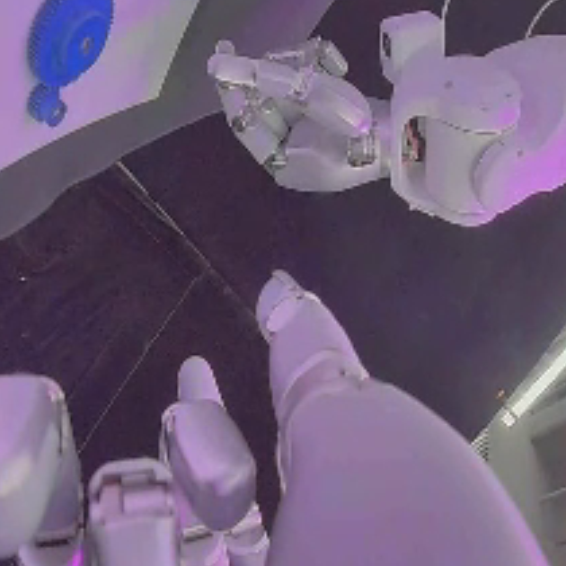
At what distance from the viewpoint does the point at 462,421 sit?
1.027m

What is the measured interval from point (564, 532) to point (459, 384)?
6.252 feet

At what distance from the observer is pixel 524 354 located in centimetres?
101.2

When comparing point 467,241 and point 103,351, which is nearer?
point 103,351

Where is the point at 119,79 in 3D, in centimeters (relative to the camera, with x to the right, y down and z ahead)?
(-13.9, -14.9, 29.6)

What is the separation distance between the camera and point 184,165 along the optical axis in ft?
3.038

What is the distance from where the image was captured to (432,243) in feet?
3.178

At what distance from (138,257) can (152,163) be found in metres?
0.201

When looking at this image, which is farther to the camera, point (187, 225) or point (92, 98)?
point (187, 225)

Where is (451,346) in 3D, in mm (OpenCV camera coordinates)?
(498, 131, 1005)

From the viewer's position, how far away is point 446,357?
100.8 cm

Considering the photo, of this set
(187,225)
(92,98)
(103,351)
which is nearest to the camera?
(92,98)

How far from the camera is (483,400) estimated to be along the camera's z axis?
1.029 m

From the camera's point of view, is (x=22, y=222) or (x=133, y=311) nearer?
(x=22, y=222)

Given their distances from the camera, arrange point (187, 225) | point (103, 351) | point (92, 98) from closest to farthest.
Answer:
point (92, 98), point (103, 351), point (187, 225)

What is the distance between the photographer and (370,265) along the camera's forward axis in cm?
97.9

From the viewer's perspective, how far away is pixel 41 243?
2.371ft

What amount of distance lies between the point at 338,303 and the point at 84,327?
0.631 m

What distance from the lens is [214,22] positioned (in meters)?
0.367

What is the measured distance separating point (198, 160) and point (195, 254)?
197 mm

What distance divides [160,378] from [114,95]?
59.8 centimetres

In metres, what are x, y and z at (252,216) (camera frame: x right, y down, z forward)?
(-0.080, -0.139, 0.964)

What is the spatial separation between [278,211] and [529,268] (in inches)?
29.70
